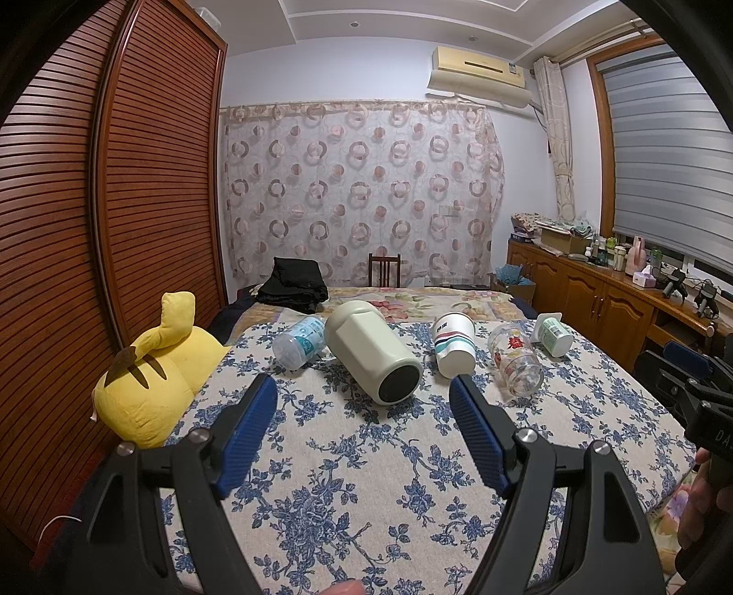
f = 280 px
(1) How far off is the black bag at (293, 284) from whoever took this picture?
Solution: 131.4cm.
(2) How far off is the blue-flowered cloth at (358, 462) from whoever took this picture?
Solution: 23.9cm.
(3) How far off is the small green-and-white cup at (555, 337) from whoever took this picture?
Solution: 39.0cm.
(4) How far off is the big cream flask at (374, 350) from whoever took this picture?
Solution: 31.2cm.
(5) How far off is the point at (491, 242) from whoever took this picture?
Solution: 219.9cm.
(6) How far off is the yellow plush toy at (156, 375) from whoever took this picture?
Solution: 48.4cm.
